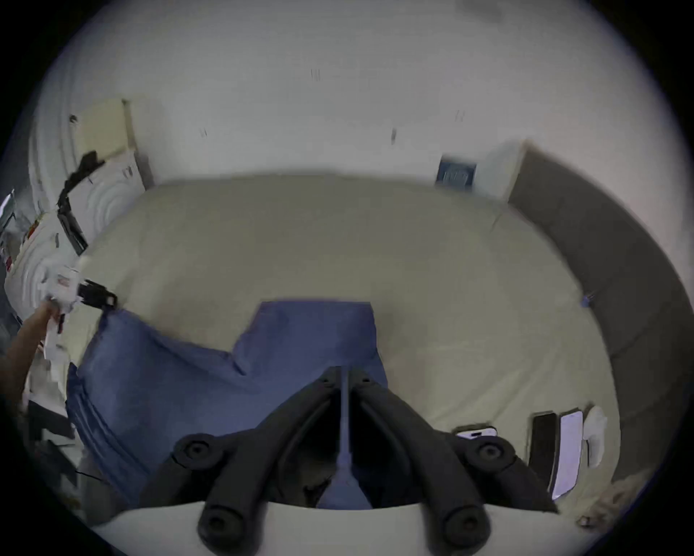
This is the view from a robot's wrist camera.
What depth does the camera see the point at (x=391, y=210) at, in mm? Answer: 554
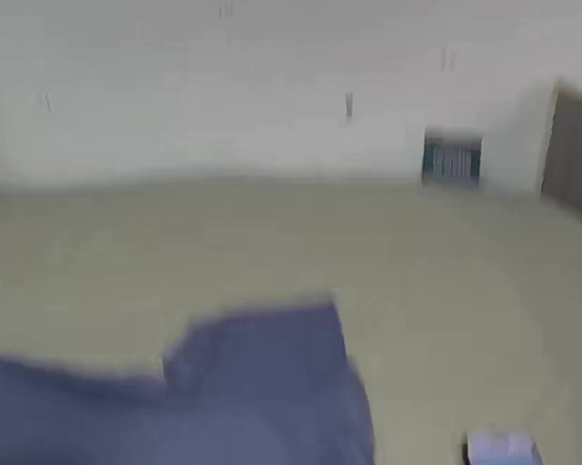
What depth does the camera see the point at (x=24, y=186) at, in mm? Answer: 1260
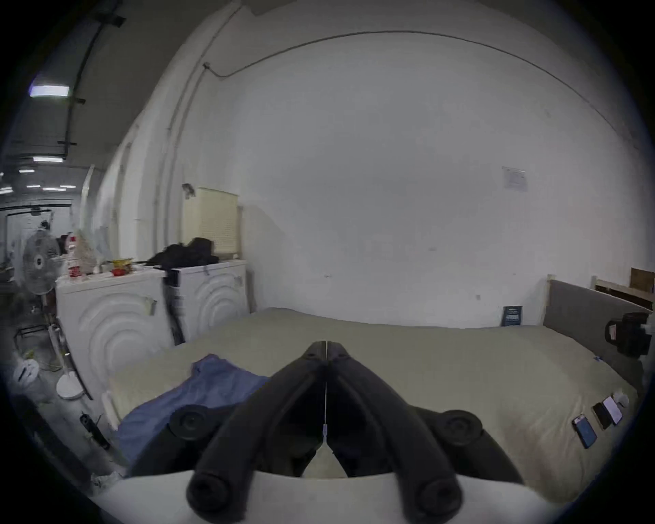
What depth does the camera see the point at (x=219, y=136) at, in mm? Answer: 1486
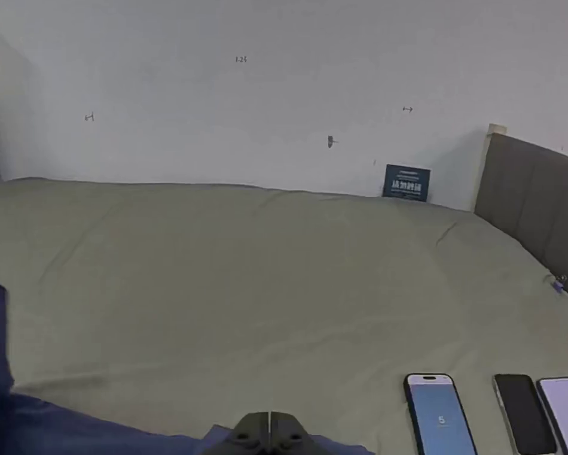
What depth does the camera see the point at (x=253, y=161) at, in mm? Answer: 1259
